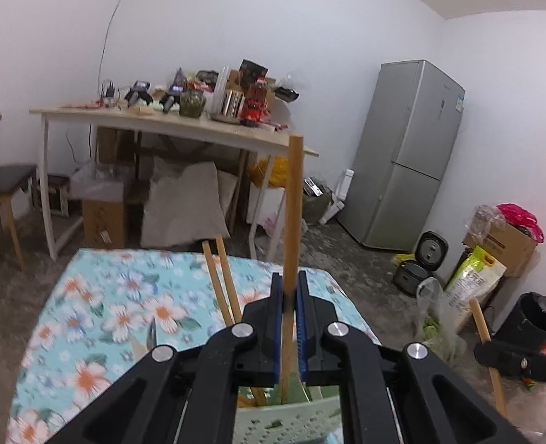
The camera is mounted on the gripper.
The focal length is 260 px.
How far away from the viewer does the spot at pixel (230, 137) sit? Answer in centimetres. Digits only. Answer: 82.6
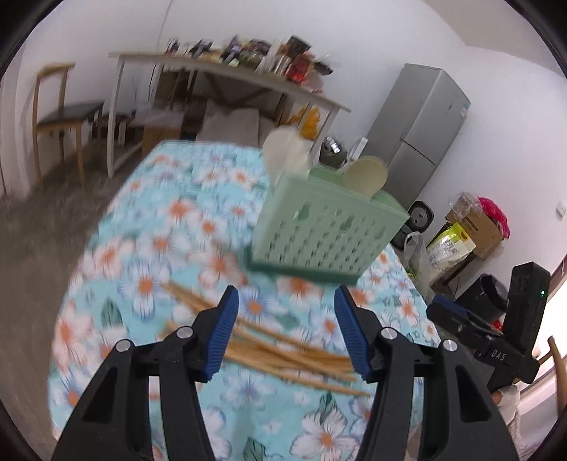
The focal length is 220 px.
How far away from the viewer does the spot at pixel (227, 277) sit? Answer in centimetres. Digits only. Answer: 23.9
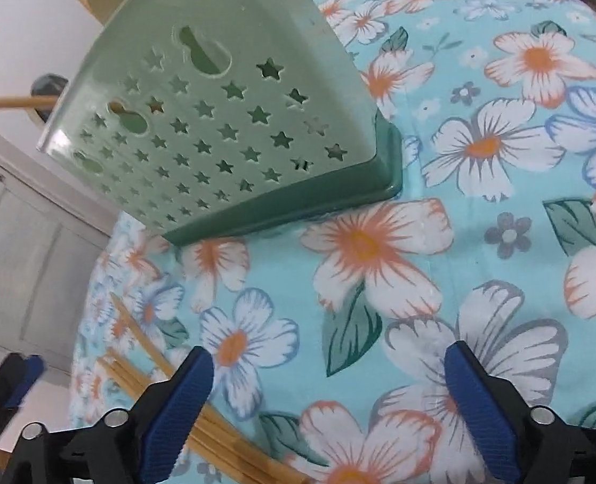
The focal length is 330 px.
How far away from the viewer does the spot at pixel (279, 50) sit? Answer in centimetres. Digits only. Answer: 10.1
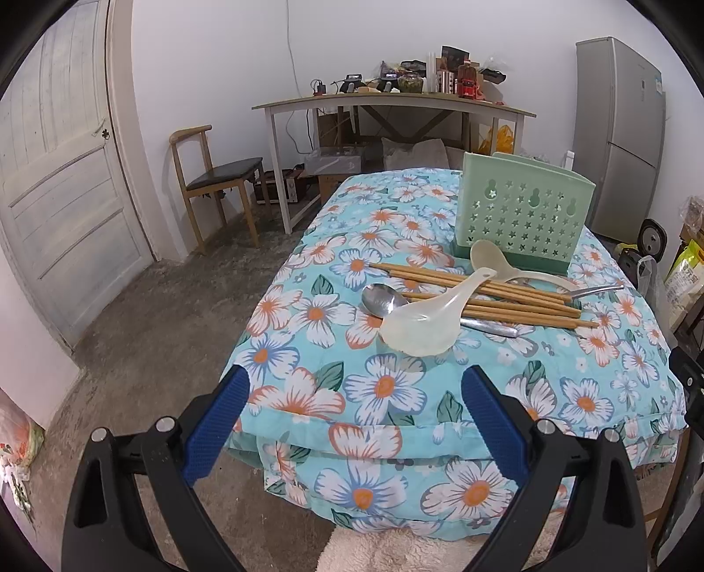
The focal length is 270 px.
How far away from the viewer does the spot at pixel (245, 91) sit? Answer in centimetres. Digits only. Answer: 138.6
